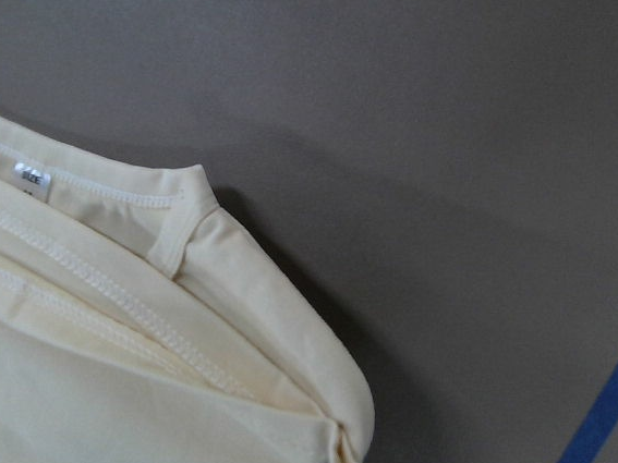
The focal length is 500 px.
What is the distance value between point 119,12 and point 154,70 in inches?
1.16

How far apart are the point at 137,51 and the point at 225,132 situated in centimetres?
5.2

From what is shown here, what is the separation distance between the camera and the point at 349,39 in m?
0.19

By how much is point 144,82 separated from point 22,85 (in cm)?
6.1

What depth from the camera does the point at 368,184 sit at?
196 mm

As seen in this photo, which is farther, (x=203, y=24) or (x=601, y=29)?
(x=203, y=24)

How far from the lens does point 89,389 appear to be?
0.21 meters

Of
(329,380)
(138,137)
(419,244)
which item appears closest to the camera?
(329,380)

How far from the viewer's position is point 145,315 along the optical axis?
19.9 centimetres

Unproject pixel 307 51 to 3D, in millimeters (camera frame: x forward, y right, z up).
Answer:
(197, 0, 70)

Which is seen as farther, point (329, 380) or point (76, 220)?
point (76, 220)

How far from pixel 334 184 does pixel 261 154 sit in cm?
3.2

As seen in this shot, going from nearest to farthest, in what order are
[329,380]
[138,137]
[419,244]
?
[329,380]
[419,244]
[138,137]

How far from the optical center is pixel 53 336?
0.696 ft

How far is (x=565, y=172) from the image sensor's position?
0.595 ft

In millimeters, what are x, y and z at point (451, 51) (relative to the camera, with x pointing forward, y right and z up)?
(186, 53, 66)

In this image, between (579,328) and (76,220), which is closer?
(579,328)

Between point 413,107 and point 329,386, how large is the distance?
0.11 meters

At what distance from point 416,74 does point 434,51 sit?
0.01 m

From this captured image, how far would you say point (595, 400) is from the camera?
186mm

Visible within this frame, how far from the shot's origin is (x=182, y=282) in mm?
199

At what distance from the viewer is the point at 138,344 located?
200 millimetres

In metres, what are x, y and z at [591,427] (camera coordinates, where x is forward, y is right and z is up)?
(0.187, 0.103, -0.072)
